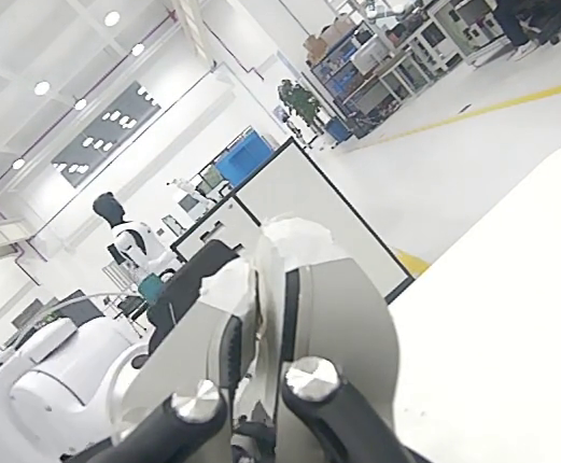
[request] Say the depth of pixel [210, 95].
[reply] 6.19 metres from the camera.
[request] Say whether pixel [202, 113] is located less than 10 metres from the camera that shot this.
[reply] Yes.
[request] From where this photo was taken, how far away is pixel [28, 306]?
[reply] That's 5.67 metres.
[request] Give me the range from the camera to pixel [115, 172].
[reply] About 6.03 metres from the camera.
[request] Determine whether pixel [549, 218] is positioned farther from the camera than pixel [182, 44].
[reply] No.
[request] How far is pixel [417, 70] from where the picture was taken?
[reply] I'd estimate 6.43 metres.
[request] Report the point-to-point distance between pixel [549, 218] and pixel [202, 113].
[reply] roughly 5.91 metres
